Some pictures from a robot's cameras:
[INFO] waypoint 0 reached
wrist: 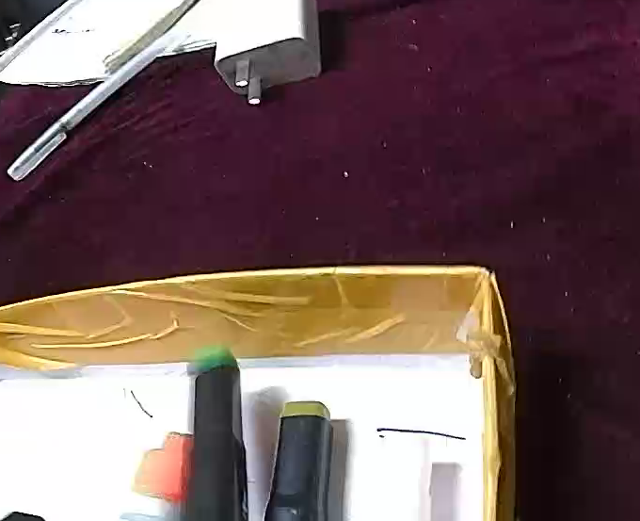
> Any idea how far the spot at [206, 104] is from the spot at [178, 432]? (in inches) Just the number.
7.2
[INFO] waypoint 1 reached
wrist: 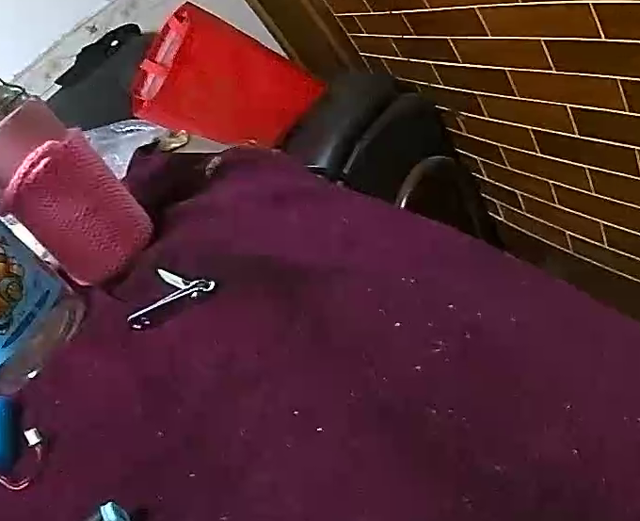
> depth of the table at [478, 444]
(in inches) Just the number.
6.2
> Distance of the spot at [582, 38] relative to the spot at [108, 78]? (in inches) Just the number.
45.1
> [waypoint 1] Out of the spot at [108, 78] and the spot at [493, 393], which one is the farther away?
spot at [108, 78]
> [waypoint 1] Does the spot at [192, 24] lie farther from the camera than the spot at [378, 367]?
Yes
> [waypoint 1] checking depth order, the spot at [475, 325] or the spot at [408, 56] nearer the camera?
spot at [475, 325]
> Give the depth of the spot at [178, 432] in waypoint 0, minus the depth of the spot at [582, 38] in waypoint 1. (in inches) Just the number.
-19.6
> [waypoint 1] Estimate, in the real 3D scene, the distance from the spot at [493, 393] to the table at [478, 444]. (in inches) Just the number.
0.7
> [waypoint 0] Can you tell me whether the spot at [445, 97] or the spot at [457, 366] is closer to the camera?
spot at [457, 366]
